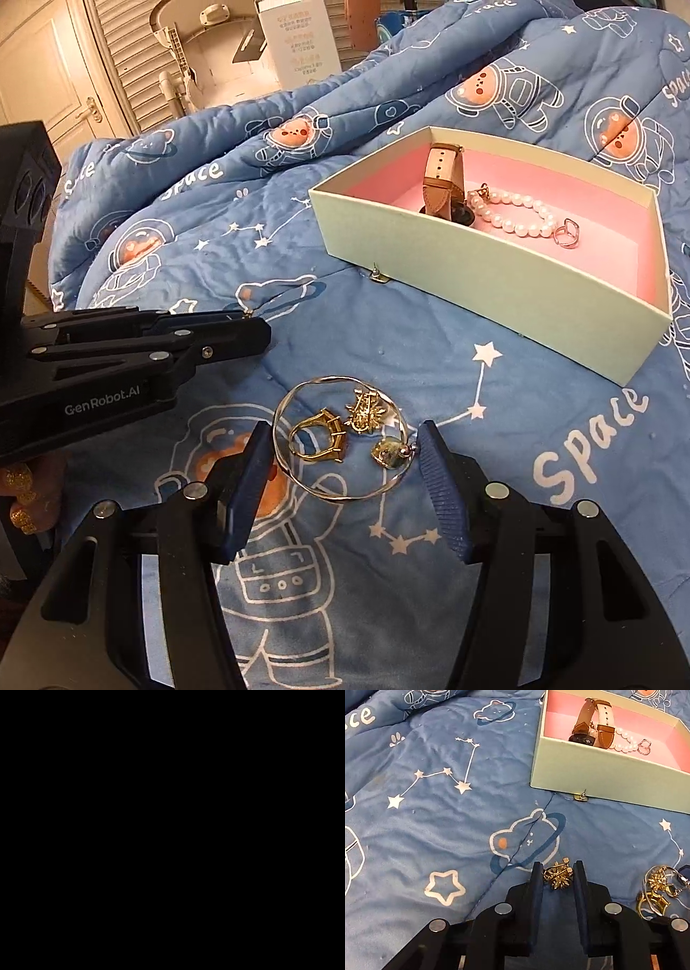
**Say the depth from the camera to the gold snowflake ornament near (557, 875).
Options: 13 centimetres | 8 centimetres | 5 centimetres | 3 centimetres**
13 centimetres

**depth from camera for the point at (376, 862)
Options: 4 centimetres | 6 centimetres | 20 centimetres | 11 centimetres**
11 centimetres

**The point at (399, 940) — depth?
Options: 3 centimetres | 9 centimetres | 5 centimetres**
9 centimetres

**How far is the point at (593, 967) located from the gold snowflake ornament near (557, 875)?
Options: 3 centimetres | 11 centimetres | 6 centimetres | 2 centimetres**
6 centimetres

